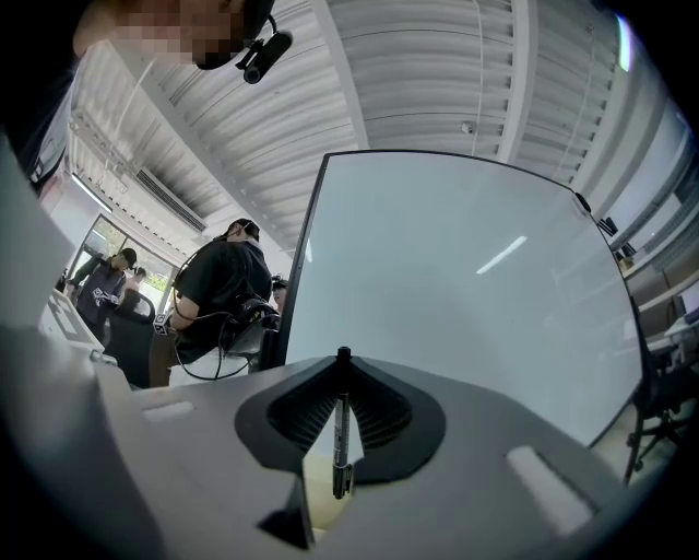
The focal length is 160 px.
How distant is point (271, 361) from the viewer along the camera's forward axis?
21.4 centimetres

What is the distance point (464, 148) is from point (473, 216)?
1792 mm

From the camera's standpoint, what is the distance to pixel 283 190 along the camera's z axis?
189.7 centimetres

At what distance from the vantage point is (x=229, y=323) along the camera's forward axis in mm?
523

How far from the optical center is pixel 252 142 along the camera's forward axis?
1.302 meters

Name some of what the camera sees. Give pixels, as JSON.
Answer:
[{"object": "thin black marker", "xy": [340, 436]}]

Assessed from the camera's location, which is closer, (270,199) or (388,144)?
(388,144)

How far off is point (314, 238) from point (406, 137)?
1717 mm

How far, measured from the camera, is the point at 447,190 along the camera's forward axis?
1.141 ft

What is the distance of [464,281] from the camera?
0.242 m

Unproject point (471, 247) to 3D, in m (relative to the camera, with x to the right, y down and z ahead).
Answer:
(0.232, -0.057, 0.269)

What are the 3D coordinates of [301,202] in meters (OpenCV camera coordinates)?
(-0.631, -1.008, 2.072)

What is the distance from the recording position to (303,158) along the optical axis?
4.963ft

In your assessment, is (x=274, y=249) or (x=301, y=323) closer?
(x=301, y=323)

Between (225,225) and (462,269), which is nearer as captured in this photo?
(462,269)

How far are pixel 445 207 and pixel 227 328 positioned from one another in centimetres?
77.2

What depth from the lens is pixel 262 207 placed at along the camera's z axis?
2.123m

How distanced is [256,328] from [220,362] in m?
0.192
